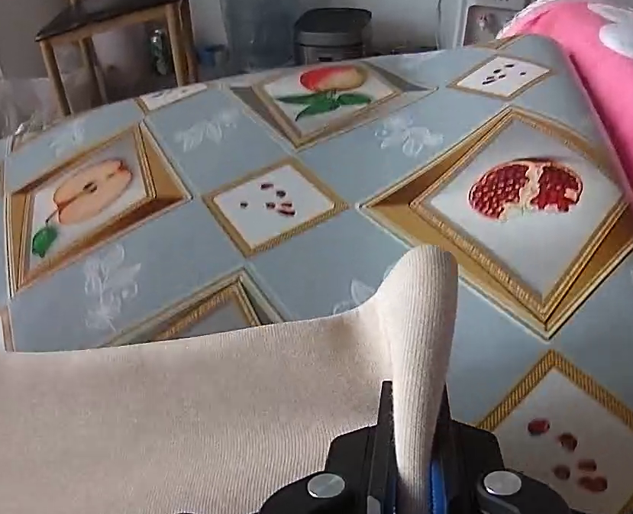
[INFO] true distance the spot at pixel column 98, row 244 to the spot at pixel column 537, row 208 (cm): 25.1
[INFO] dist the spot at pixel column 48, row 66 to the spot at pixel column 300, row 54 (cm): 76.8
[INFO] the spot at pixel column 289, row 8 depth (cm): 144.7
[INFO] distance camera to the spot at pixel column 300, row 54 (cm): 139.9
